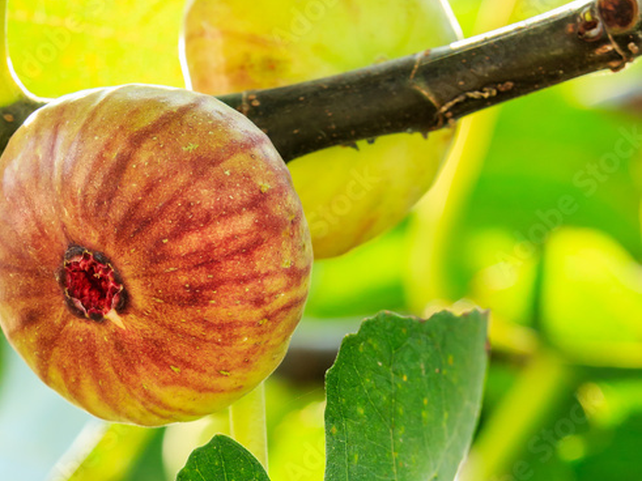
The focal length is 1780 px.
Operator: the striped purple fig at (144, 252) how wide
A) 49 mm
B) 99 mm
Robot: A
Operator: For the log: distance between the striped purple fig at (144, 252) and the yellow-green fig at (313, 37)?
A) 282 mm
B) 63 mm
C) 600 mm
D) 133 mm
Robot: B
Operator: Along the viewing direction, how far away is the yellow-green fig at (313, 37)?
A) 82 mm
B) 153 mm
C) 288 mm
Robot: C
